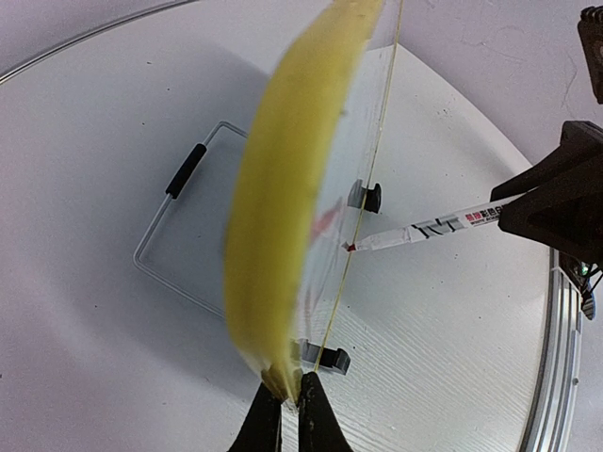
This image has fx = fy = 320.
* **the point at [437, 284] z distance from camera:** 296 mm
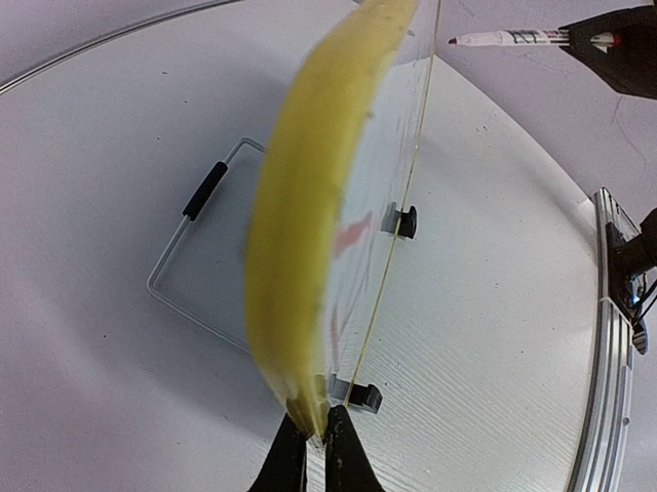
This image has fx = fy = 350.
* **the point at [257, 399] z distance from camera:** 201 mm
